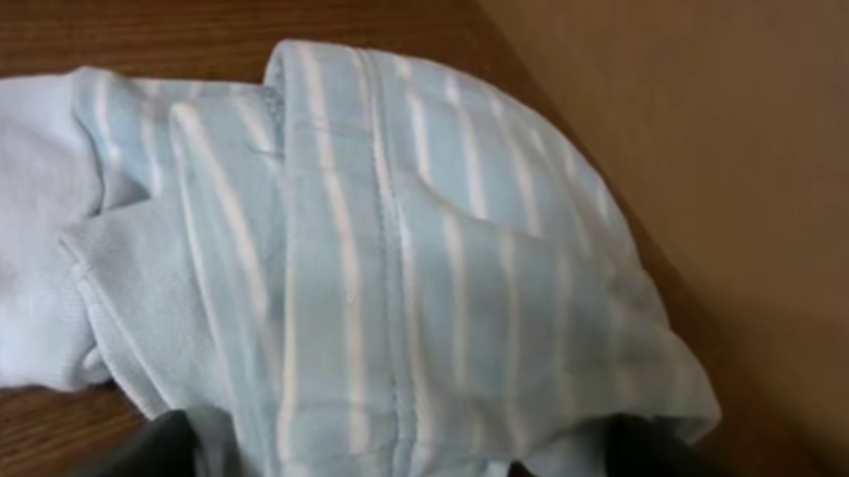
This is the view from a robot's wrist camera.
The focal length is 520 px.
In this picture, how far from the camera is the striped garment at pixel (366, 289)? 3.4 in from the camera.
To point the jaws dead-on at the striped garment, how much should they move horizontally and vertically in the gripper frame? Move the gripper 0.3 in left and 1.1 in up.
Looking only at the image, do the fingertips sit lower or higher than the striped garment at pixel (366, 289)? The fingertips are lower in the image.
